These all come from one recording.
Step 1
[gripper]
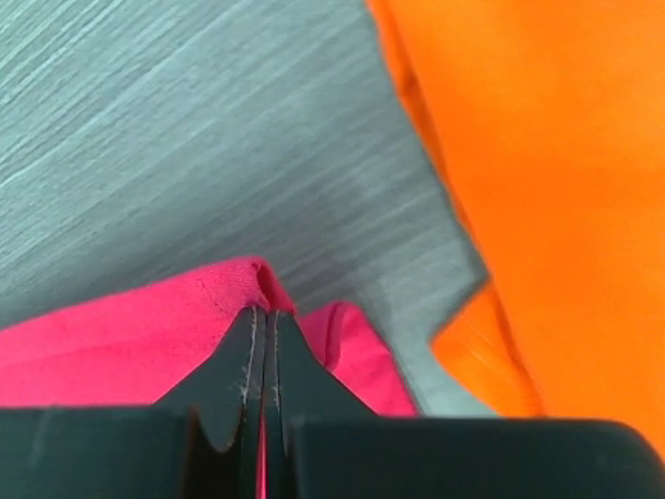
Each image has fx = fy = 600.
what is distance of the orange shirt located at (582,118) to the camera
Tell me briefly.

Maybe 164 millimeters.

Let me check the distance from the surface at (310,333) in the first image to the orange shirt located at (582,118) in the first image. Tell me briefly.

roughly 114 millimeters

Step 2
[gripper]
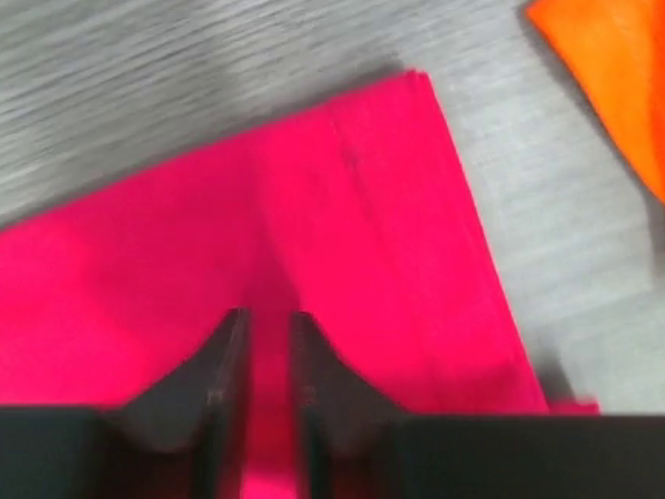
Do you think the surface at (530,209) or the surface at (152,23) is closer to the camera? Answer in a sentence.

The surface at (152,23) is closer to the camera.

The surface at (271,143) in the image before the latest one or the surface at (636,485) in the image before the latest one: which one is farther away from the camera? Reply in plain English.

The surface at (271,143) in the image before the latest one, by depth.

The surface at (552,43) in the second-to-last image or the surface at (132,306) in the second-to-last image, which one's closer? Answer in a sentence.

The surface at (552,43) in the second-to-last image sits closer.

